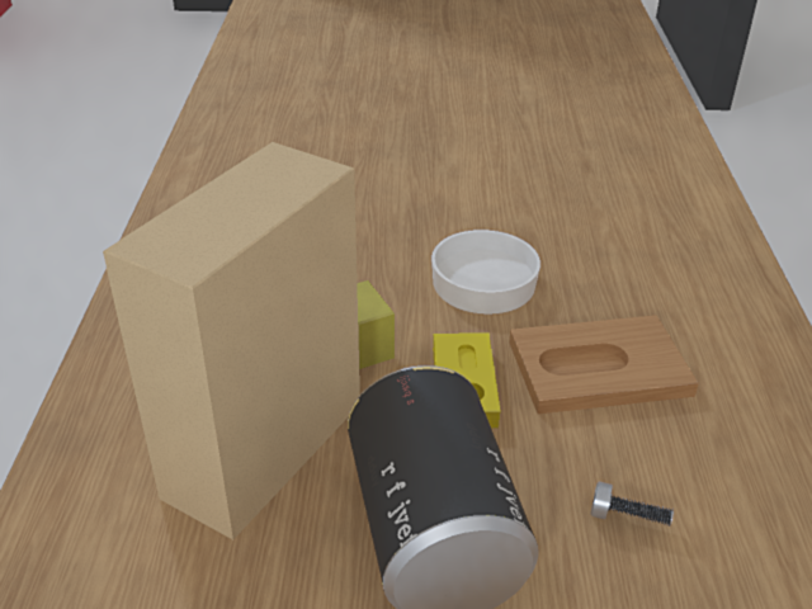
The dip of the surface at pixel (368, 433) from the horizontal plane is 55°.
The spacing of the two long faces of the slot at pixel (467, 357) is 0.4 inches.
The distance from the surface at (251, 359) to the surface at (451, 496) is 4.5 inches.
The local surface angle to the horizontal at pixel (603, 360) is 0°.
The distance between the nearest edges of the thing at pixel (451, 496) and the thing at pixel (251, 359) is 1.0 inches.
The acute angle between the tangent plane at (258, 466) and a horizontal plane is 90°.
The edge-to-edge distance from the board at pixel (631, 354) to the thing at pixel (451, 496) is 2.2 inches.
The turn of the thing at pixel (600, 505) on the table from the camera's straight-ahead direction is 73°.
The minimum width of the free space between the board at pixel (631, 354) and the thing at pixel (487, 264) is 1.2 inches.
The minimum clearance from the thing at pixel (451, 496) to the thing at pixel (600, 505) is 2.0 inches.
